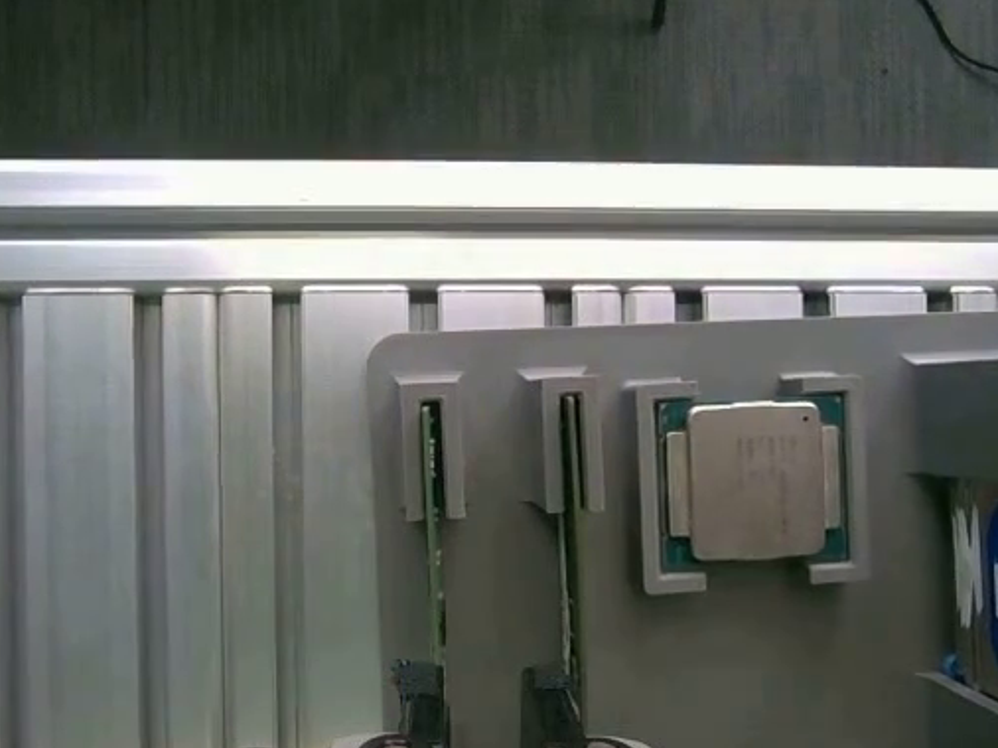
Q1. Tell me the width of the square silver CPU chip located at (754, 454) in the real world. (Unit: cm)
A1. About 3.8 cm

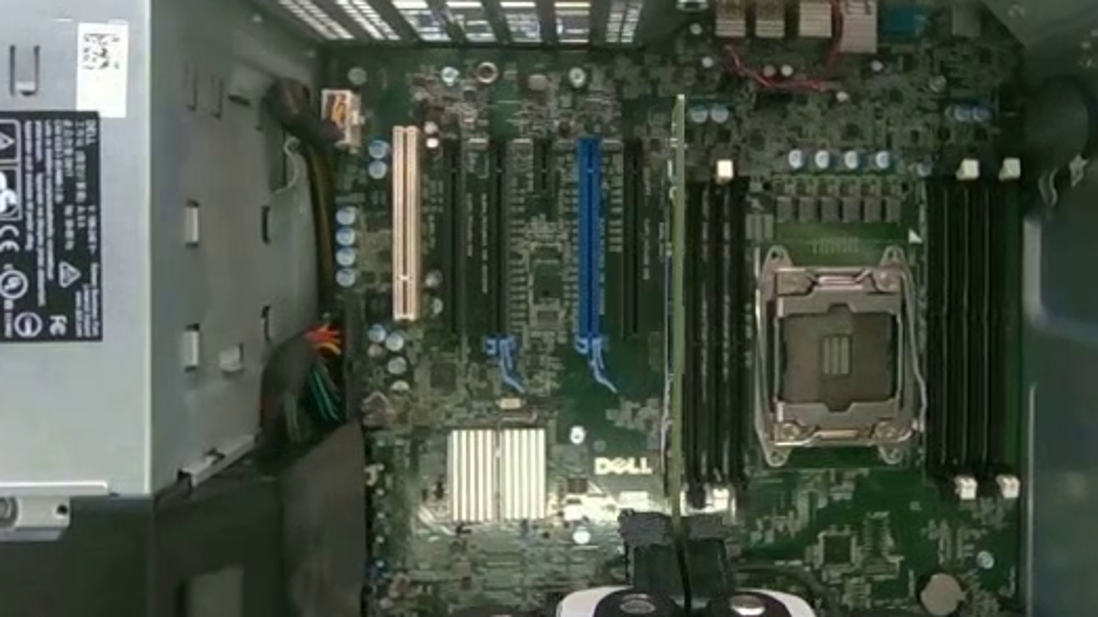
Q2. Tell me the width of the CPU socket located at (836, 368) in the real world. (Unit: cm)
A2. About 7.4 cm

